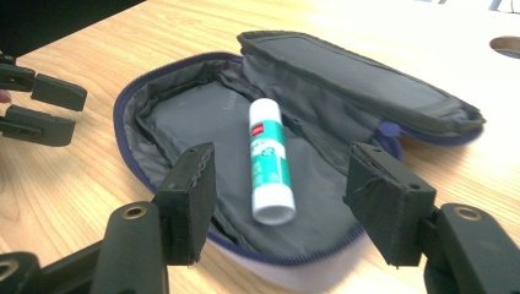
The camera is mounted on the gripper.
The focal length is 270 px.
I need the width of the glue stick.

2.2 cm

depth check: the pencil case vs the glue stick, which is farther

the pencil case

